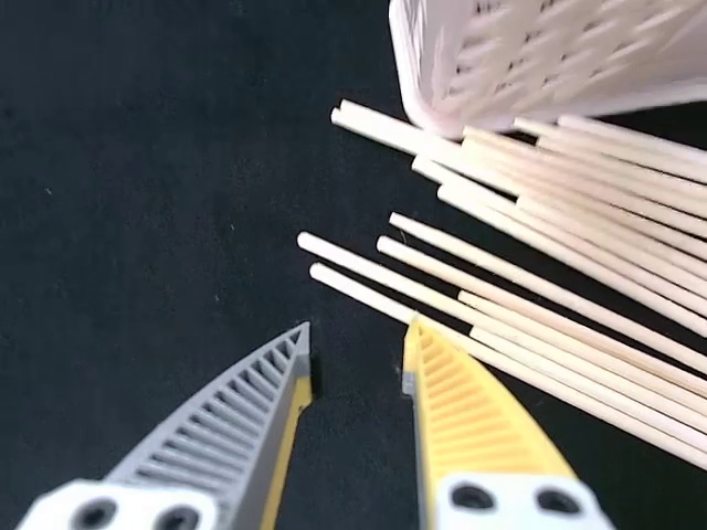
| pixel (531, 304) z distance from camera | 18.5 cm |
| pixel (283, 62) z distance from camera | 20.6 cm |
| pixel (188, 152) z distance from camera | 20.4 cm |
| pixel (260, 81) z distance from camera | 20.6 cm |
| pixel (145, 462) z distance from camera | 8.7 cm |
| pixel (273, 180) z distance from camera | 20.0 cm |
